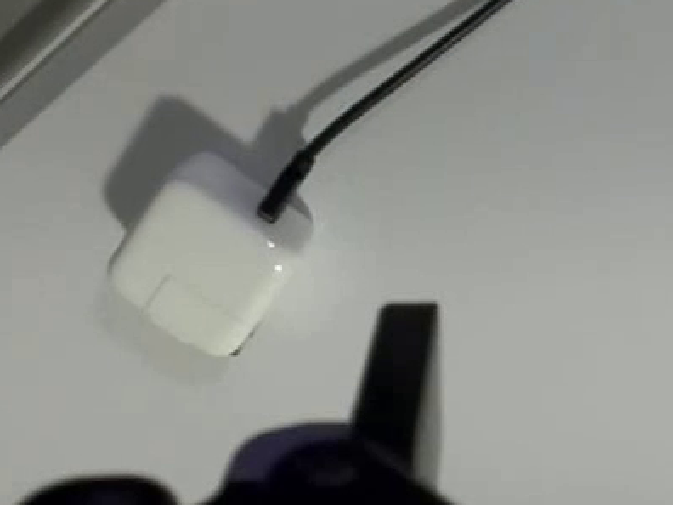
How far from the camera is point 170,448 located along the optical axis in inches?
16.81

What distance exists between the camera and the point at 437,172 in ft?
1.203

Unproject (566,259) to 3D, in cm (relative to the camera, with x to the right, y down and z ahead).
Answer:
(6.8, 0.2, 36.5)

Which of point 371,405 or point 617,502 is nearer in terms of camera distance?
point 371,405

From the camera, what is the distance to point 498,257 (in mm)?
370

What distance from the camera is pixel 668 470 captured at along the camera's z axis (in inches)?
15.00

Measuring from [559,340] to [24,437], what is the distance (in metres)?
0.185

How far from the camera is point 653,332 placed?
14.39 inches

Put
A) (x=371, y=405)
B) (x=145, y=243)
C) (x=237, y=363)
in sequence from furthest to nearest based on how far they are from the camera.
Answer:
(x=237, y=363) → (x=145, y=243) → (x=371, y=405)

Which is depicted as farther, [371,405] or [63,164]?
[63,164]

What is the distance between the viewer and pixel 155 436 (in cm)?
42.7

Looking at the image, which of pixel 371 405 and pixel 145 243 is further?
pixel 145 243

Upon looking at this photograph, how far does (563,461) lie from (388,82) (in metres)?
0.133

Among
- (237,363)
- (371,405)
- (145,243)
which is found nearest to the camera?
(371,405)

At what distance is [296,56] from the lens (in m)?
0.367

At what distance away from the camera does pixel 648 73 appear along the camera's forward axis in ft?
1.110

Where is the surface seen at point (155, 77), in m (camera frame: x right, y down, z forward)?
(-0.052, -0.052, 0.383)

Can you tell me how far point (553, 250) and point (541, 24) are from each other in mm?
67

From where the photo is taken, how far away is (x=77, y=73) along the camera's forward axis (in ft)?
1.278

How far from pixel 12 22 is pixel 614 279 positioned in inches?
7.82

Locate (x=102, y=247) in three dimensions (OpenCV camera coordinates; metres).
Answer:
(-0.071, -0.002, 0.408)

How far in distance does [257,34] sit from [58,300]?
11.3 cm
